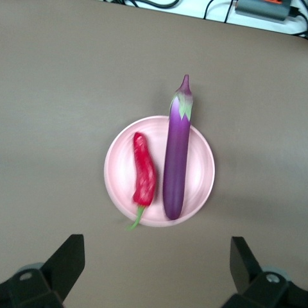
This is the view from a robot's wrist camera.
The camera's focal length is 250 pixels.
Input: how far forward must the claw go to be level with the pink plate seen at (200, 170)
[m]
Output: approximately 0.301 meters
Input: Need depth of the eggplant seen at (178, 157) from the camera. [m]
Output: approximately 0.418 meters
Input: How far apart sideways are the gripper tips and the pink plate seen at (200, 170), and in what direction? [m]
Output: right 0.060 meters
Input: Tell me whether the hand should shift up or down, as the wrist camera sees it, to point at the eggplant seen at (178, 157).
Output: up
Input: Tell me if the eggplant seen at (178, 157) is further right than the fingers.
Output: yes
